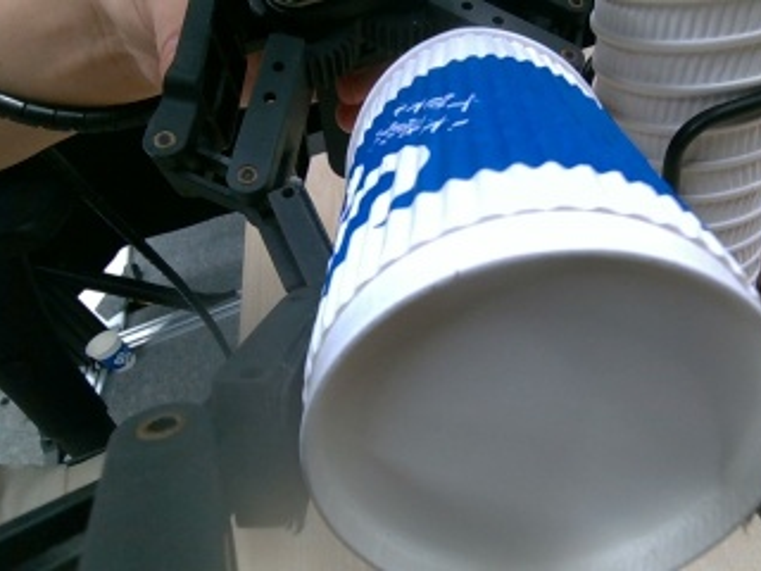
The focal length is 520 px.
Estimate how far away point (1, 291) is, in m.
0.41
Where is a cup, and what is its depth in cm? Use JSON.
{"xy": [552, 396], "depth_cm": 6.8}
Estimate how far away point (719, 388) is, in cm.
6.9
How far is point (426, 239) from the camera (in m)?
0.06
